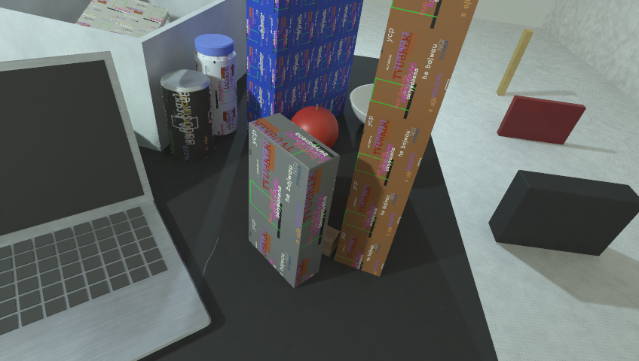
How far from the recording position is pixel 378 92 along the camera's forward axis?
0.317m

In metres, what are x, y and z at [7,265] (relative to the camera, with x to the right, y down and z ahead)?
(-0.322, 0.088, 0.389)

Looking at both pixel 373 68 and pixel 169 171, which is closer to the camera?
pixel 169 171

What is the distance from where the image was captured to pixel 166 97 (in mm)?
512

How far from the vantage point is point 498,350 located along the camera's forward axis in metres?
1.267

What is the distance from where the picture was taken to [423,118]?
316 mm

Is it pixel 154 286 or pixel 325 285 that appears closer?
pixel 154 286

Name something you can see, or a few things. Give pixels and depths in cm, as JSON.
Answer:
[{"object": "can", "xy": [188, 113], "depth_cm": 52.1}, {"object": "jar", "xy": [221, 77], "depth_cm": 56.8}, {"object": "box", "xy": [289, 195], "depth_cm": 35.5}]

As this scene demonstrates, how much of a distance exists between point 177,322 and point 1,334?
14.9 centimetres

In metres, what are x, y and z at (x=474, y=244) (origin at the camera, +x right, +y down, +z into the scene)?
(0.673, 0.280, 1.638)

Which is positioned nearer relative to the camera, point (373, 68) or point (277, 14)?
point (277, 14)

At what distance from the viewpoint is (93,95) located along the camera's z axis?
0.429 m

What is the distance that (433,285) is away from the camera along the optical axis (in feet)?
1.474

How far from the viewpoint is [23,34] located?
519 mm

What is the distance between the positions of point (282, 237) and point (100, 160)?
0.239 meters

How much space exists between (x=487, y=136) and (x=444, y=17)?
235.0 centimetres

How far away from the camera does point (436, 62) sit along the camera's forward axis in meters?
0.287

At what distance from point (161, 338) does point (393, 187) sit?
0.261 meters
